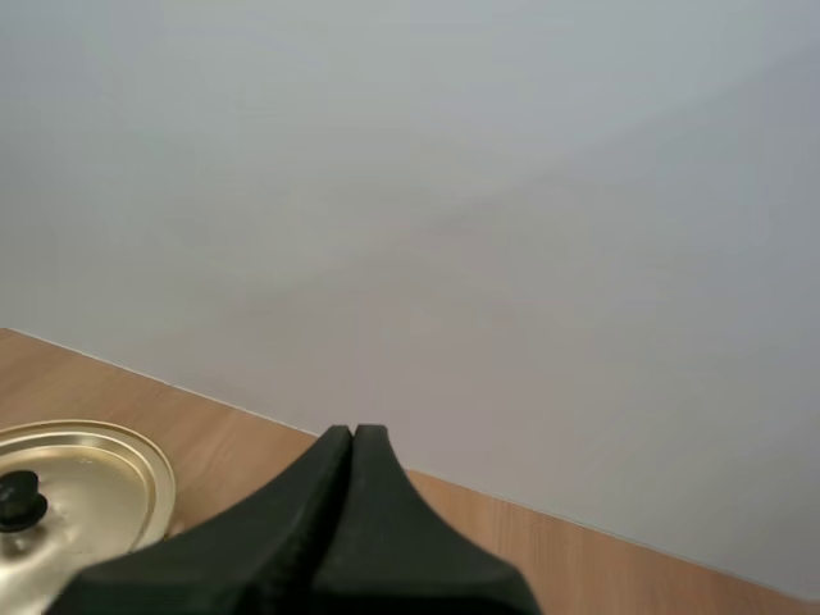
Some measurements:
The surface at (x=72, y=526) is 76mm above the tabletop.
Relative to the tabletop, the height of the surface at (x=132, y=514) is 75mm.
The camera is 365mm above the tabletop.
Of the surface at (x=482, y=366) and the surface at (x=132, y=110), the surface at (x=482, y=366) is lower.
